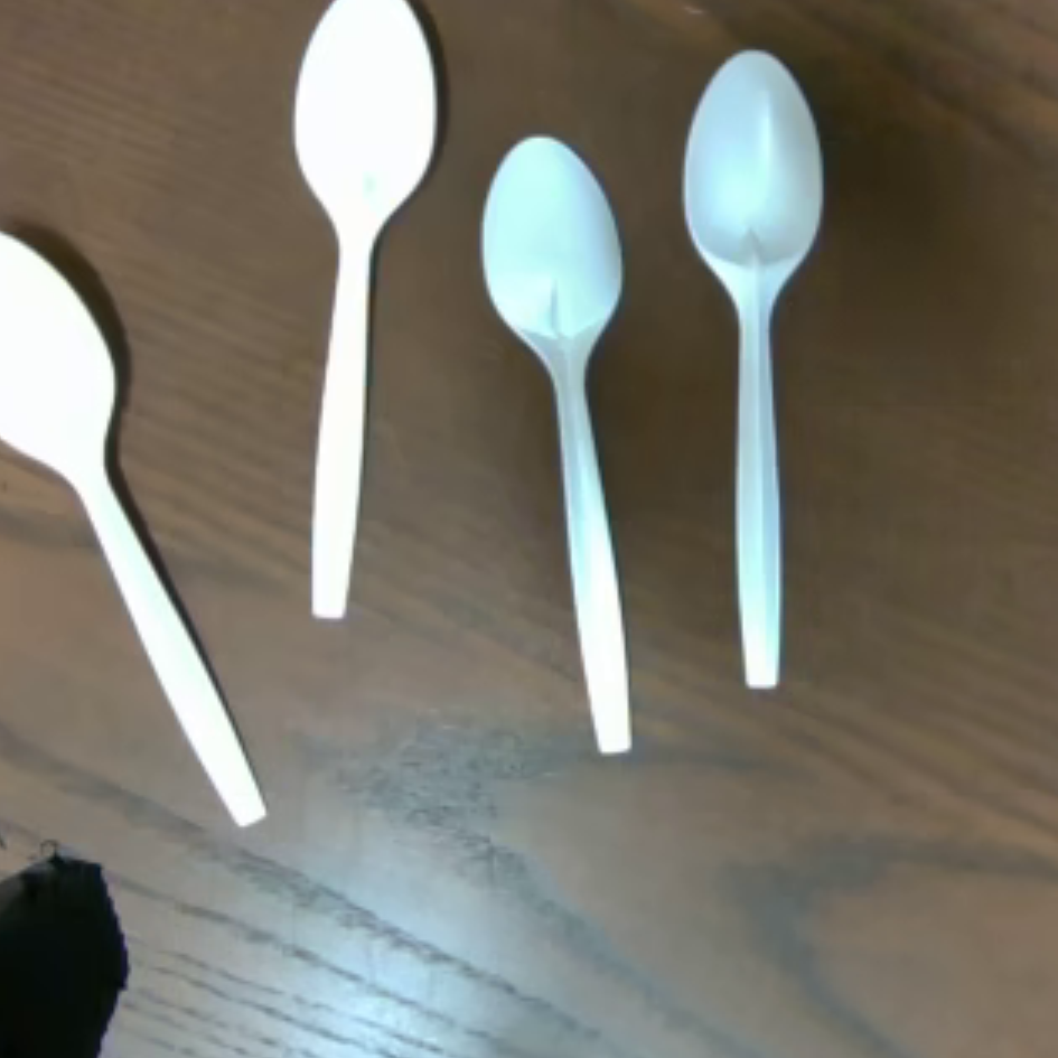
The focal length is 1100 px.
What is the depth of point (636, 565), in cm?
29.2
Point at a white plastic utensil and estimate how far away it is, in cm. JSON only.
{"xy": [750, 142], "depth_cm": 29.2}
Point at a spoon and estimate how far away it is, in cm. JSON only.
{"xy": [25, 344], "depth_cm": 28.3}
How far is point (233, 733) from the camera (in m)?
0.286
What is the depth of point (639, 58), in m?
0.303
